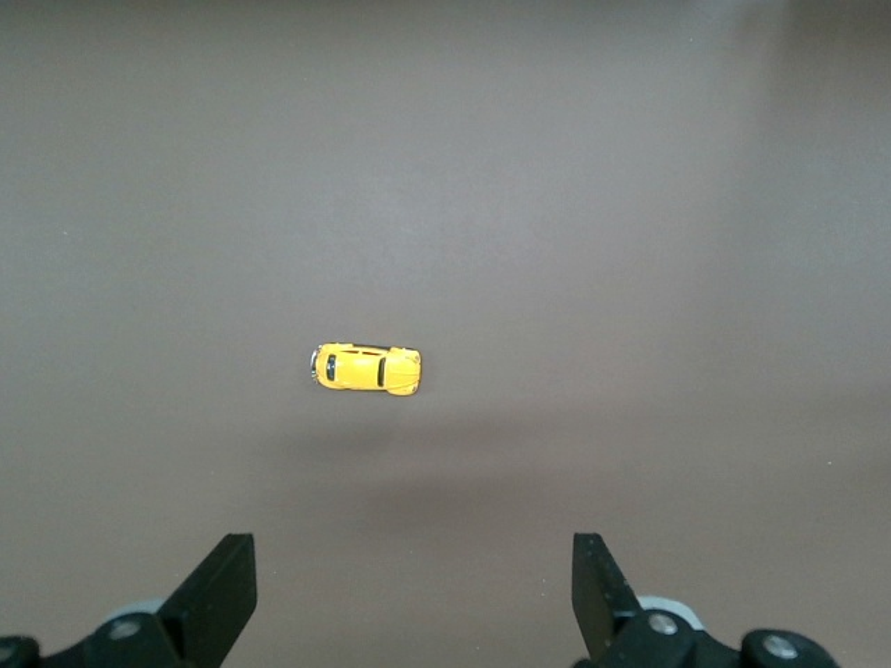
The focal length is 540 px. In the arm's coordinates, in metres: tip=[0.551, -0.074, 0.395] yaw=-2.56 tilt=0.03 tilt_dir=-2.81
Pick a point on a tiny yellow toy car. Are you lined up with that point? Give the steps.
Tiny yellow toy car: at (341, 365)
Where the gripper would land: (428, 363)
Offset right in the image ≈ -0.085 m
Offset up in the image ≈ 0.005 m
Image right, in the arm's axes = (cos(yaw), sin(yaw)) = (cos(-2.56), sin(-2.56)) = (-0.836, -0.549)
Image up, in the arm's axes = (-sin(yaw), cos(yaw)) = (0.549, -0.836)
Move = offset right · image right + offset up · image up = -0.085 · (-0.836, -0.549) + 0.005 · (0.549, -0.836) = (0.074, 0.042) m
Target = tip + move = (0.551, -0.074) + (0.074, 0.042) = (0.625, -0.032) m
Distance to move = √(0.074² + 0.042²) = 0.085 m
Lined up (within 0.02 m)? 0.085 ≥ 0.02, so no
